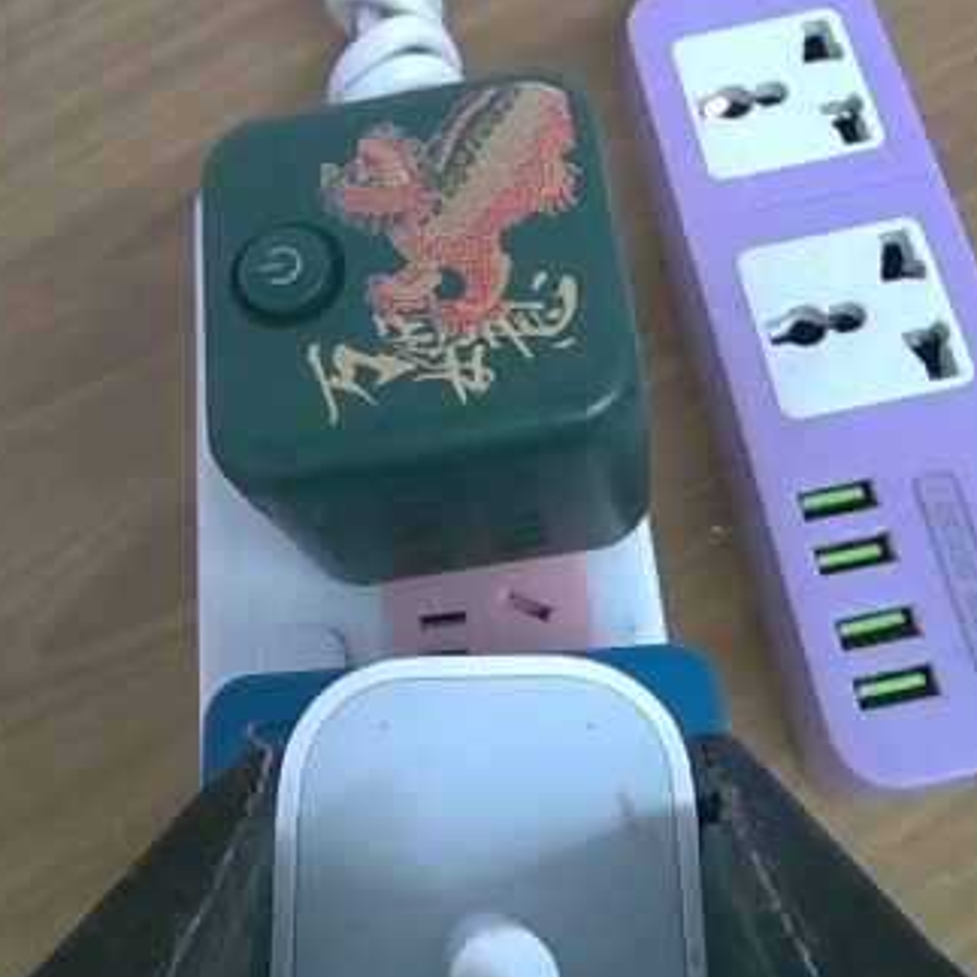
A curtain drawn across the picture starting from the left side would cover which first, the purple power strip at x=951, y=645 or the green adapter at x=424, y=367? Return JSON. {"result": "the green adapter"}
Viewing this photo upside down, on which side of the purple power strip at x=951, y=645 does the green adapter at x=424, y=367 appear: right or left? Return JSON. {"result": "right"}
